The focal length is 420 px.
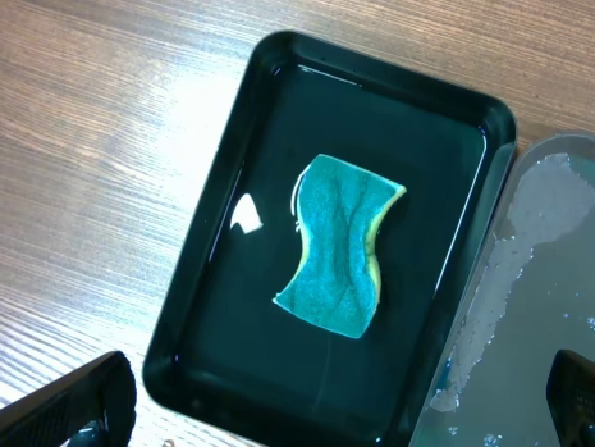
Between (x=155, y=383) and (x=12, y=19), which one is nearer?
(x=155, y=383)

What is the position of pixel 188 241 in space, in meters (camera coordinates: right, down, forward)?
(-0.075, 0.013, 0.300)

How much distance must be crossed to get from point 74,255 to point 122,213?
1.99 inches

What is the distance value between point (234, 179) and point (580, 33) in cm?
28.3

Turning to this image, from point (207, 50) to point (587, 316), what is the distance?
0.351m

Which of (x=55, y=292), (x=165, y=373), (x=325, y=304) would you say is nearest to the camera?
(x=325, y=304)

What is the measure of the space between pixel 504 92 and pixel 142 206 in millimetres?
291

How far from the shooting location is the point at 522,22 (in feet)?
0.975

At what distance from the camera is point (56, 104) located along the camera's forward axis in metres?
0.350

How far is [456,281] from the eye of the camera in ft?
0.950

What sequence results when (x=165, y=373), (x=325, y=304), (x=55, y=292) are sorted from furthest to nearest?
(x=55, y=292)
(x=165, y=373)
(x=325, y=304)

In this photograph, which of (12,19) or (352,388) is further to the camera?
(12,19)

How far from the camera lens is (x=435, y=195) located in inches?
11.84

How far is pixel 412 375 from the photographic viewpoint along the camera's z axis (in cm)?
29.7

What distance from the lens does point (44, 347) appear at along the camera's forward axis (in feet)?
1.133

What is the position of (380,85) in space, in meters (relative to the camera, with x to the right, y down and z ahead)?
(0.062, -0.102, 0.301)

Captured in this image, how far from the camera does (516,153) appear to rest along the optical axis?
0.294m

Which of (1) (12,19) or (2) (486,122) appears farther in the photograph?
(1) (12,19)

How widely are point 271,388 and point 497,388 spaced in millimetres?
168

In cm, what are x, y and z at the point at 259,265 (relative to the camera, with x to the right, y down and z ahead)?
(-2.8, 3.2, 32.0)

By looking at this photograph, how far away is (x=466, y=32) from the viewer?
0.996ft

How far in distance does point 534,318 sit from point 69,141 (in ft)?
1.254

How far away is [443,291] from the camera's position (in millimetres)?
296
